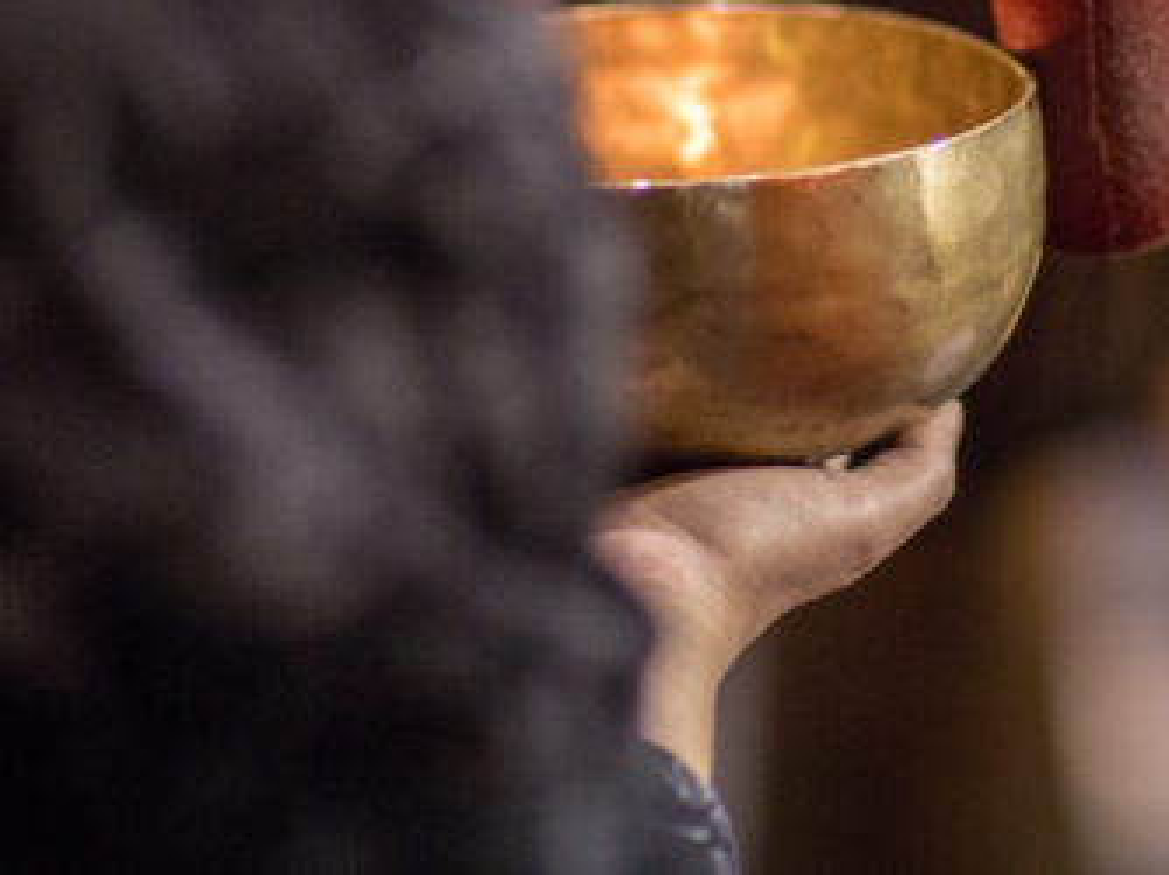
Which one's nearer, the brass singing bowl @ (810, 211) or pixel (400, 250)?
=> pixel (400, 250)
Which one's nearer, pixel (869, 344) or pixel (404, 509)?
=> pixel (404, 509)
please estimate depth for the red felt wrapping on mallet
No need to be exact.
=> 1.01m
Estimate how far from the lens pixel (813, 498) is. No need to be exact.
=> 0.95m
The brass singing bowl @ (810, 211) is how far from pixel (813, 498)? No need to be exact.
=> 0.06m
